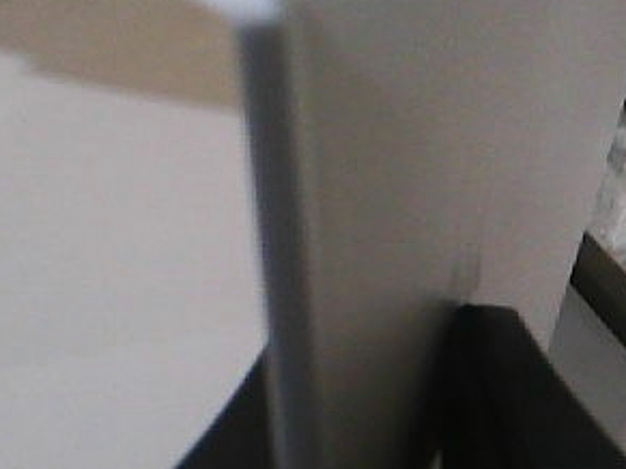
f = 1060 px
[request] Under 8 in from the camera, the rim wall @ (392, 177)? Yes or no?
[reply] yes
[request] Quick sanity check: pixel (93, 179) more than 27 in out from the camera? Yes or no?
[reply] no
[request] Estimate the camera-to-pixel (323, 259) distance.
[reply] 3.3 in
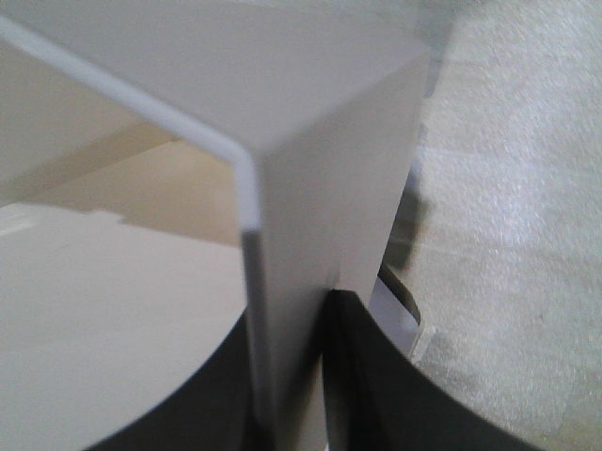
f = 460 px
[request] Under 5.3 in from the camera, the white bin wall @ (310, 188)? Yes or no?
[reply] yes
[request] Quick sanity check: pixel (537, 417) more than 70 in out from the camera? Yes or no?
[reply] no
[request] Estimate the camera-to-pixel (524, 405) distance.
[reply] 27.9 in
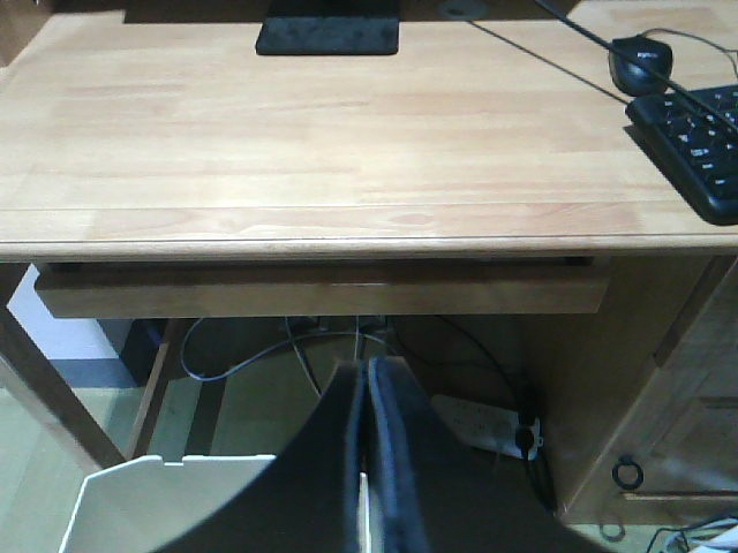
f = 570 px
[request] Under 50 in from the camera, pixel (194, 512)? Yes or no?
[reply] yes
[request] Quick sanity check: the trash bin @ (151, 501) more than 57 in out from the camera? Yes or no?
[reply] no
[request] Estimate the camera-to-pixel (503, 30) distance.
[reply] 28.7 in
